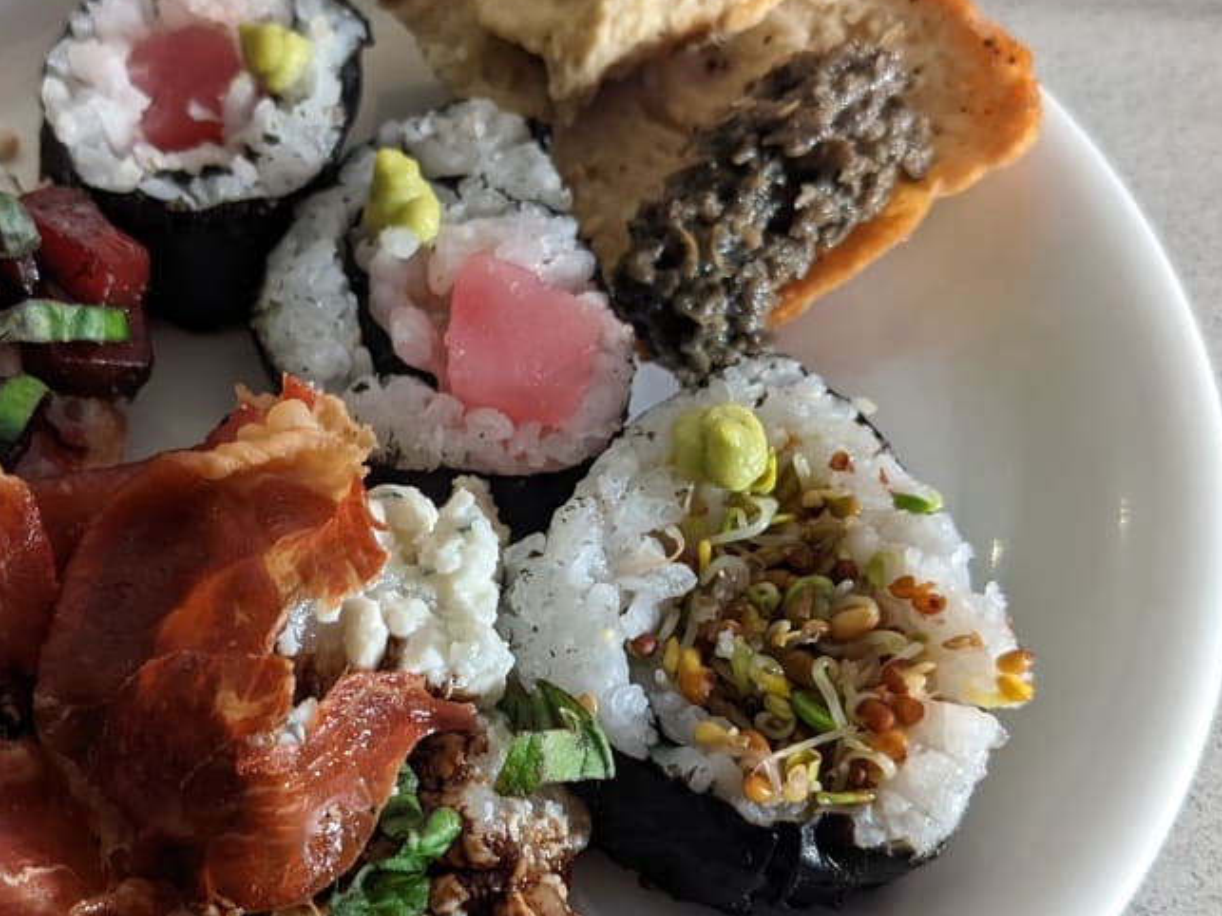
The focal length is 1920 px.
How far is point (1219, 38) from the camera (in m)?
0.27
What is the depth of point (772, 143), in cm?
22.1
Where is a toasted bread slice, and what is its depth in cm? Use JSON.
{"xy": [713, 67], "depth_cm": 23.3}
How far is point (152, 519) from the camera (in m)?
0.19
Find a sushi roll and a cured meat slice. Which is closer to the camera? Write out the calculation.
Sushi roll: at (768, 645), depth ~ 20.0 cm
Cured meat slice: at (215, 666), depth ~ 17.8 cm
Comparison: 17.8 < 20.0
Answer: cured meat slice
